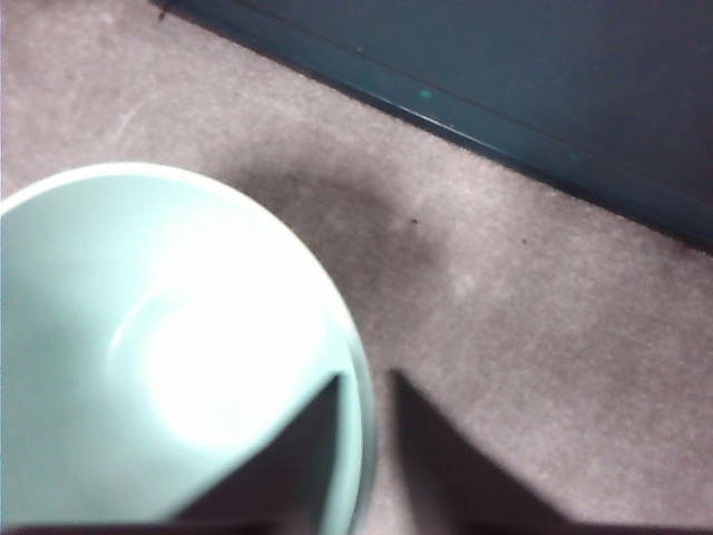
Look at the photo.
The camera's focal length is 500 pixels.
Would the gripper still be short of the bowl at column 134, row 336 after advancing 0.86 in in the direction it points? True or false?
True

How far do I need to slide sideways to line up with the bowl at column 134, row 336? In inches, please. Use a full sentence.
With respect to the gripper tips, the lateral displacement of the bowl at column 134, row 336 is 3.0 in to the left.

